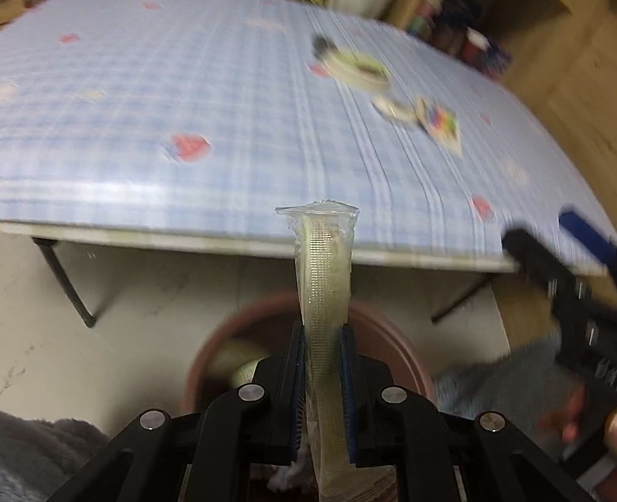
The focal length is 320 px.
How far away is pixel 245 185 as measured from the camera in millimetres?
200

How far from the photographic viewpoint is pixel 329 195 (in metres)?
0.22

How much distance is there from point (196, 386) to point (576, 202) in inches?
24.21

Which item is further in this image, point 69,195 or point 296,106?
point 296,106

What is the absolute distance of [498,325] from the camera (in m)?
0.87

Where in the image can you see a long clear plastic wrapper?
(323, 266)

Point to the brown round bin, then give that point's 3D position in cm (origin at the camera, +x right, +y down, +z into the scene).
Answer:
[392, 345], at (9.5, 10.8, 35.0)

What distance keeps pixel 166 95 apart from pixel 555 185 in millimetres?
547

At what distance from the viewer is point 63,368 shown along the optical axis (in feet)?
1.54

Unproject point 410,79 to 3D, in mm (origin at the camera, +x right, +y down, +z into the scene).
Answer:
(146, -249, 408)

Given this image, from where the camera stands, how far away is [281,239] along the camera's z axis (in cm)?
20.9

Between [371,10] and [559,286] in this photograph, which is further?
[371,10]

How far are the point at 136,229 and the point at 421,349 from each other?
732mm

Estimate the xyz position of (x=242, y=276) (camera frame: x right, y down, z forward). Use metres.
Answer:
(-0.147, 0.056, 0.714)

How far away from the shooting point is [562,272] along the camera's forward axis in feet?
0.37

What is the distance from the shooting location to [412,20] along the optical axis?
602 millimetres

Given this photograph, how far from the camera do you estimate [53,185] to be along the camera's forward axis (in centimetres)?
15.9

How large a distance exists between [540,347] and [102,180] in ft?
1.44

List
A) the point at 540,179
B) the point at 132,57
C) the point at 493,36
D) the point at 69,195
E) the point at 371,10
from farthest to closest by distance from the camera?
the point at 493,36, the point at 371,10, the point at 540,179, the point at 132,57, the point at 69,195
